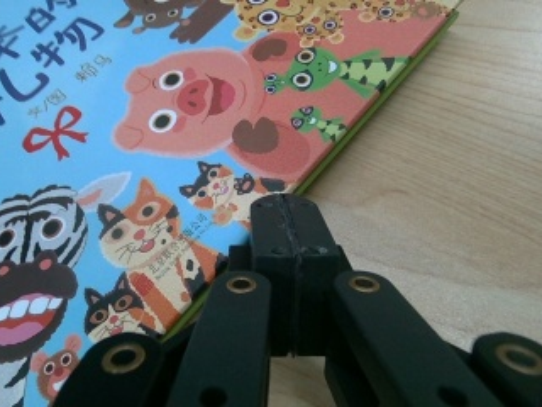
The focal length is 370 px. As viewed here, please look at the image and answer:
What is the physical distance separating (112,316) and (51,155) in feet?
0.188

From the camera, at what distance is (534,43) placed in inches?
5.50

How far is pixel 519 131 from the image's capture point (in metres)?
0.124

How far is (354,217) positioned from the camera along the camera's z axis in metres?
0.118

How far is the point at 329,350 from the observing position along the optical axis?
0.075 m

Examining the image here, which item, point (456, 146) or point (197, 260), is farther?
point (456, 146)

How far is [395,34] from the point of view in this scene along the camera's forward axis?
142mm

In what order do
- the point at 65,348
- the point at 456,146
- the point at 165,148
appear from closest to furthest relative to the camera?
1. the point at 65,348
2. the point at 165,148
3. the point at 456,146

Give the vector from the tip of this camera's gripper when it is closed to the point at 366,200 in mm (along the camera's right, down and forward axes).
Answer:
(28, -7, 8)

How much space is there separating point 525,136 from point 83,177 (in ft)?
0.451

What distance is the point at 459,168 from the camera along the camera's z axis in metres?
0.121

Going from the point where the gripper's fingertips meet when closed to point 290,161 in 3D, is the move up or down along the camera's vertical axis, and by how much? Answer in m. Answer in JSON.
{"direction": "up", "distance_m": 0.018}

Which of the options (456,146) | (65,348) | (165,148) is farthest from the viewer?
(456,146)

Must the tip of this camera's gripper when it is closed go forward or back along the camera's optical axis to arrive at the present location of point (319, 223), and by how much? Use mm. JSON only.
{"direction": "back", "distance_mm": 30}

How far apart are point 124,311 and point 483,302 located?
9.3cm

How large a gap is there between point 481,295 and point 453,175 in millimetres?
38

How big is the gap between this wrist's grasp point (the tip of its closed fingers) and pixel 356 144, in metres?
0.043

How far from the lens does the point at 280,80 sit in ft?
0.436

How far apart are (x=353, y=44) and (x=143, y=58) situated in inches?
3.13

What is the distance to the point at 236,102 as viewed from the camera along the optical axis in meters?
0.115

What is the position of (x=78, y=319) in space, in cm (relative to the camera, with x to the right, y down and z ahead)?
(-4.5, 2.7, 8.3)

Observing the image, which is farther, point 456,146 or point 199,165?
point 456,146

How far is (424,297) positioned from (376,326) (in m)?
0.053

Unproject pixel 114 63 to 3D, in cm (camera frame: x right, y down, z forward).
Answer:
(-5.9, -5.3, 13.5)

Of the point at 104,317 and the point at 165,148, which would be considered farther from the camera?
the point at 165,148

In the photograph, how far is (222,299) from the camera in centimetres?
6.4

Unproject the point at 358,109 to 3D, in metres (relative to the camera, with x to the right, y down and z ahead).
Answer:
(0.030, -0.032, 0.129)
